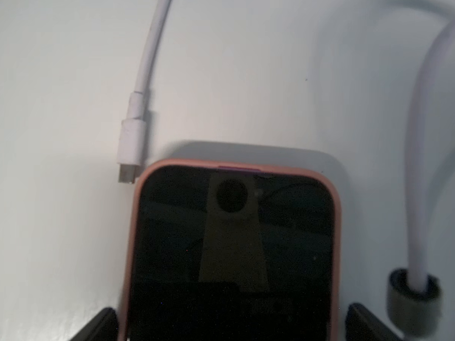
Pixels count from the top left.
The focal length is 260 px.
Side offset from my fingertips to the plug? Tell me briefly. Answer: For the plug: 38 mm to the left.
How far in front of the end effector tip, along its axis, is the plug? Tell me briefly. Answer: 34 mm forward.
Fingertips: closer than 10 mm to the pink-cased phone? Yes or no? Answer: no
